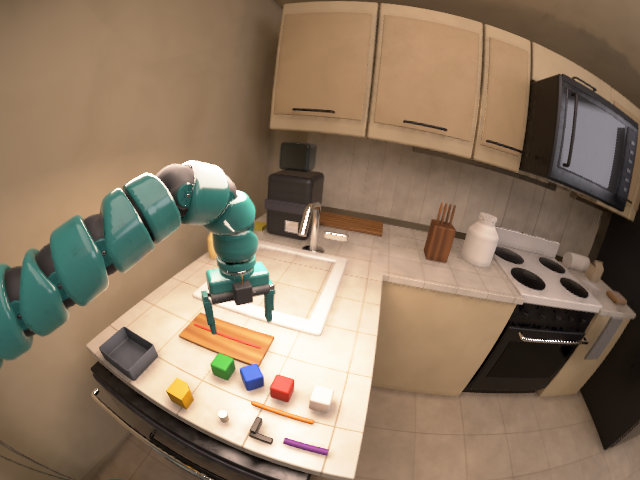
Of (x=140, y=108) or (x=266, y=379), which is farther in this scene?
(x=140, y=108)

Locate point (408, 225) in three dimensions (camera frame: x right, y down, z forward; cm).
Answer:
(77.7, -12.7, 217.2)

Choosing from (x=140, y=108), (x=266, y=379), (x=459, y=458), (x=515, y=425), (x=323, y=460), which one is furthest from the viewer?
(x=515, y=425)

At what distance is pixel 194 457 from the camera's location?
51.1 cm

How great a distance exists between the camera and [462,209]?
1.821 metres

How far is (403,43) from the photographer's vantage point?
3.725 ft

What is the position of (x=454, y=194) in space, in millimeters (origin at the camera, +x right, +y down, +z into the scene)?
(1046, -354, 1799)

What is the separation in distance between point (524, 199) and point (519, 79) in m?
1.011

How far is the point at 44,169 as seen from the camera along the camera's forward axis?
483mm

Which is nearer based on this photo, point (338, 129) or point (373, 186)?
point (338, 129)

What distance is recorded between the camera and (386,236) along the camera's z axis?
1648 millimetres

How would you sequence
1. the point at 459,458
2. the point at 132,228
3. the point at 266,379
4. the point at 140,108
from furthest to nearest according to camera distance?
the point at 459,458 → the point at 140,108 → the point at 266,379 → the point at 132,228

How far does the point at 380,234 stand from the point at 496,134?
38.71 inches

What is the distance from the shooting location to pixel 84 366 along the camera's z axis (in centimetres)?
69.7

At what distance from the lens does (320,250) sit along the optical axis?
1.323 meters

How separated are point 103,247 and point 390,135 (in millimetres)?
1476

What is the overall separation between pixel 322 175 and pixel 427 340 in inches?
44.98

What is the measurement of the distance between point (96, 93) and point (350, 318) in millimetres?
1294

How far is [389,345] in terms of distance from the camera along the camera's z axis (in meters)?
1.372

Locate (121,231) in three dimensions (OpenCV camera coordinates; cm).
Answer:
(-20.9, -0.9, 21.6)

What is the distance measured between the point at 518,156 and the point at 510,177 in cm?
51.3

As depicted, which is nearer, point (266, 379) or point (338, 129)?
point (266, 379)

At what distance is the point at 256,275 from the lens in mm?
443
